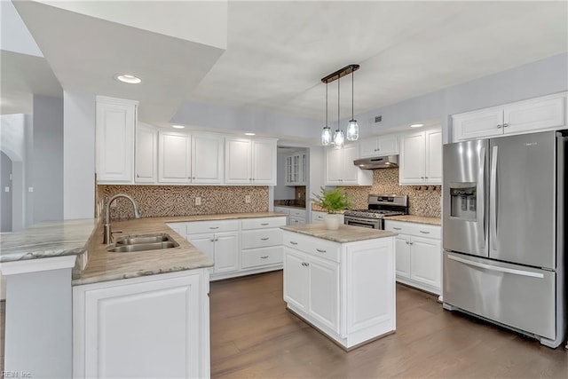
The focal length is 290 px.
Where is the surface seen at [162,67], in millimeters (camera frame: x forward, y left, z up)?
(1852, 784, 787)

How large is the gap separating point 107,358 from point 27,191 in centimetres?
469

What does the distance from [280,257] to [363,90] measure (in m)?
2.78

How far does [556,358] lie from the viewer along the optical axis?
7.30 ft

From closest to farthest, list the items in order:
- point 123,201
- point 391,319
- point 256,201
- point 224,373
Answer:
point 224,373, point 391,319, point 123,201, point 256,201

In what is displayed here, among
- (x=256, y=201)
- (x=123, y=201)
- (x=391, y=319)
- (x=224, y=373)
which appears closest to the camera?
(x=224, y=373)

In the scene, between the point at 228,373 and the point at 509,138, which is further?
the point at 509,138

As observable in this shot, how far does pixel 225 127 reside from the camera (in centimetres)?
412

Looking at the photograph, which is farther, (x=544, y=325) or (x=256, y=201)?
(x=256, y=201)

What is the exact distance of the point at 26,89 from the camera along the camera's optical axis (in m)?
2.91

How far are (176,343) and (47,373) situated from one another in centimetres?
55

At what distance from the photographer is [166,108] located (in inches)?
113

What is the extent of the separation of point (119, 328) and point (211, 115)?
3.11 m

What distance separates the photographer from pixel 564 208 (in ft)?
7.73

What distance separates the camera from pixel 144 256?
1.76 meters

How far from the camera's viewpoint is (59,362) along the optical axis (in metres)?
1.30

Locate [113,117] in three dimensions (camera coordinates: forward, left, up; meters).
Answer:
(2.53, 1.51, 0.64)

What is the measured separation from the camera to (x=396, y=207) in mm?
4641

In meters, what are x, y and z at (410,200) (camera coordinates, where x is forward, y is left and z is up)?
(4.52, -2.00, -0.17)

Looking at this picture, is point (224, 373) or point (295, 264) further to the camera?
point (295, 264)

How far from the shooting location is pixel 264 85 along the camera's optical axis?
323 centimetres

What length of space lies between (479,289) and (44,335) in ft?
11.0

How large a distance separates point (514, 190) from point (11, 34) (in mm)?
4185
